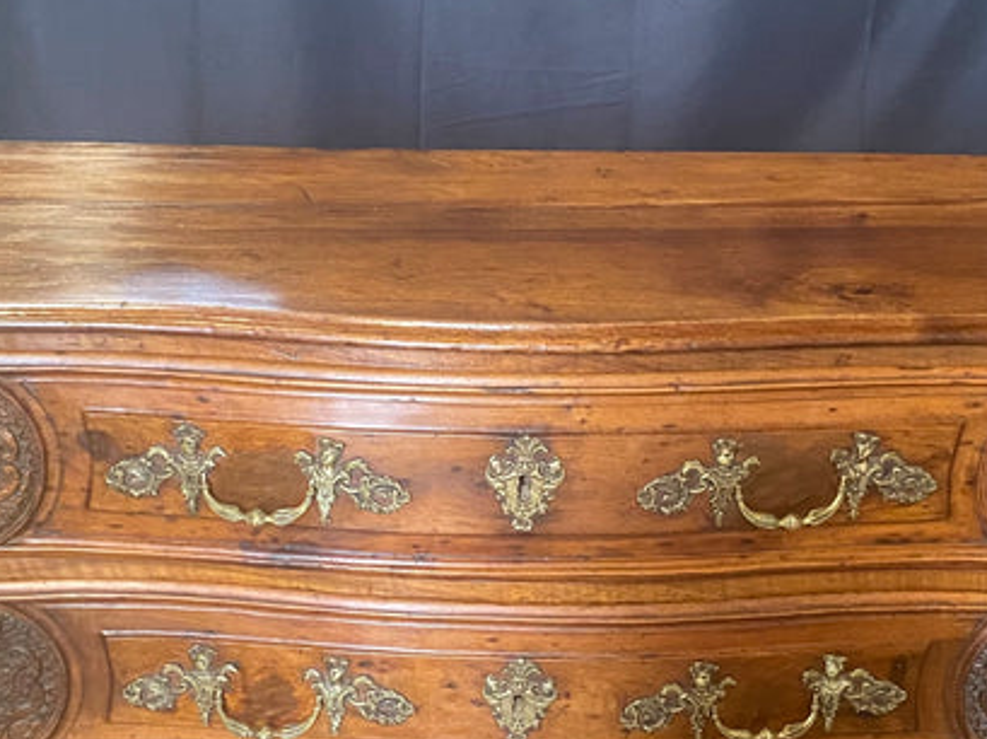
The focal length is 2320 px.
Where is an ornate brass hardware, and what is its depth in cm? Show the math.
Location: (742, 469)
Edge pixels: (638, 493), (932, 476)
Size in pixels = √((932 - 638)² + (493 - 476)²) = 294 px
Physical size ≈ 27.6 cm
Distance from the camera = focal length · physical size / size in pixels = 2320 · 27.6 / 294 = 217.8 cm
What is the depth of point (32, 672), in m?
2.273
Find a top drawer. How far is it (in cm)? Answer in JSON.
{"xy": [512, 464], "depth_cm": 213.9}
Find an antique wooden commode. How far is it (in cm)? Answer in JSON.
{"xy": [505, 568], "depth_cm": 219.3}
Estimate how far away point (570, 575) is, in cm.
219.8
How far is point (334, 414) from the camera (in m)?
2.124
